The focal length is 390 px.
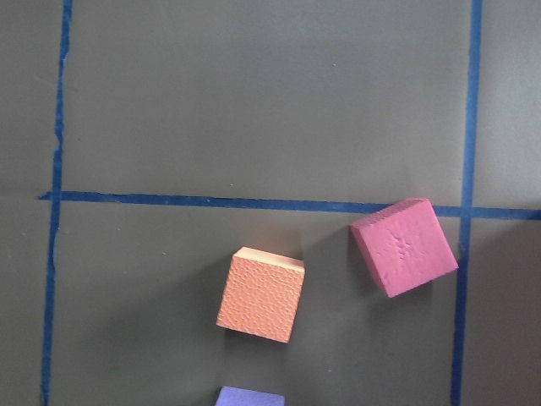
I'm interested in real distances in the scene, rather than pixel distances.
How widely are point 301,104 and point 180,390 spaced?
0.993 feet

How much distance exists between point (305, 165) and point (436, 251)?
14.0 cm

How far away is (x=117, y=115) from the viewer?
387mm

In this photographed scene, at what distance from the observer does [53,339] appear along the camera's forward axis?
39.1 centimetres

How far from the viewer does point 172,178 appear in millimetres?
384

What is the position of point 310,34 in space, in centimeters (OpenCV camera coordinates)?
(3.8, -16.1, 37.6)

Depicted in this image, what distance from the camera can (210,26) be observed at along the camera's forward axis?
15.03 inches

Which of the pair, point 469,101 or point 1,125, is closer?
point 469,101

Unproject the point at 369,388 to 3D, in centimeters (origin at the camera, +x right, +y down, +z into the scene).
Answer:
(9.4, 17.8, 37.2)

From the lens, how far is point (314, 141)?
1.232 feet

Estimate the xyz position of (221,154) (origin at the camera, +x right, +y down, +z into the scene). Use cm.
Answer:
(-4.8, -4.6, 38.1)

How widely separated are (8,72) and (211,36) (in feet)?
0.690

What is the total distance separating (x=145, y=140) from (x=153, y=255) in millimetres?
113

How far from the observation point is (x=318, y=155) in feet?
1.232

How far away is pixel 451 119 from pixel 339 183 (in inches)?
4.74

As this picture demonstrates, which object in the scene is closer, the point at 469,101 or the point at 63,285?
the point at 469,101

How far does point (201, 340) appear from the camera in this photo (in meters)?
0.382

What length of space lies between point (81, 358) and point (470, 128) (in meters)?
0.439

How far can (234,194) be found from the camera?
0.380 m

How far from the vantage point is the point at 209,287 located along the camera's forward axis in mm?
382
